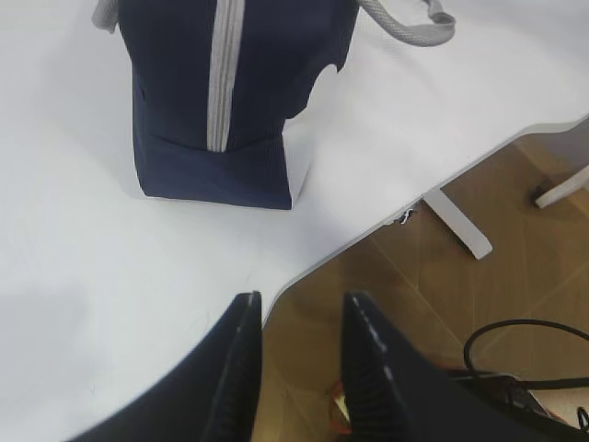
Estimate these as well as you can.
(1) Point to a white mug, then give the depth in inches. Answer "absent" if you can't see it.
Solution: absent
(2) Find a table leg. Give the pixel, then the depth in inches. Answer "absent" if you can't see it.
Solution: 456,222, 52 inches
